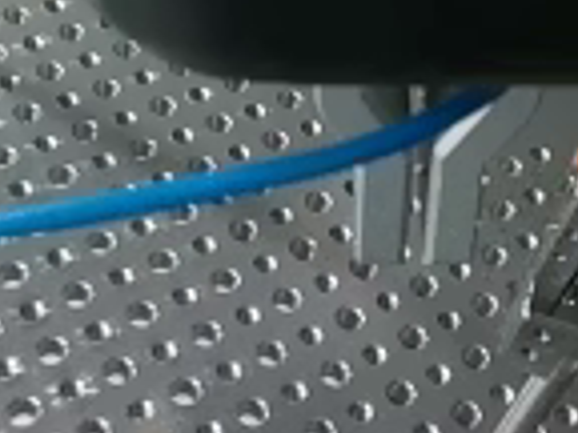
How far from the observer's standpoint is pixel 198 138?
1.333ft

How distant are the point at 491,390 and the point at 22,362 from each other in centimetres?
13.8

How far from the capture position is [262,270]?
1.262 ft

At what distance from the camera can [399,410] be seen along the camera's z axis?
1.175ft

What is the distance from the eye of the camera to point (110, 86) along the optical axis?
0.415 meters

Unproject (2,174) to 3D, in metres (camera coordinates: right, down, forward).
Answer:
(-0.090, -0.013, 0.385)

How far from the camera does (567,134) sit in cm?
43.4

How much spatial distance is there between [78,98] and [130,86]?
0.018m

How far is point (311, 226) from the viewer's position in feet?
1.284

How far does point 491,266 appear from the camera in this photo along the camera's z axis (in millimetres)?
394

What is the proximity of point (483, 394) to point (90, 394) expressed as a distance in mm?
115

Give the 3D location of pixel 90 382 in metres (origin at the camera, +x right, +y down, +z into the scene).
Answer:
(-0.056, 0.047, 0.348)

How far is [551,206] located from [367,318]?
8.4 cm

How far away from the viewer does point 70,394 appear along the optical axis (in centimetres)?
34.9

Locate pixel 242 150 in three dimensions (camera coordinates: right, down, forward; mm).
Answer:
(-15, -22, 408)

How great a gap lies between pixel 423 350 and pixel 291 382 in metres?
0.043

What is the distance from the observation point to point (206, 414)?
0.348 meters
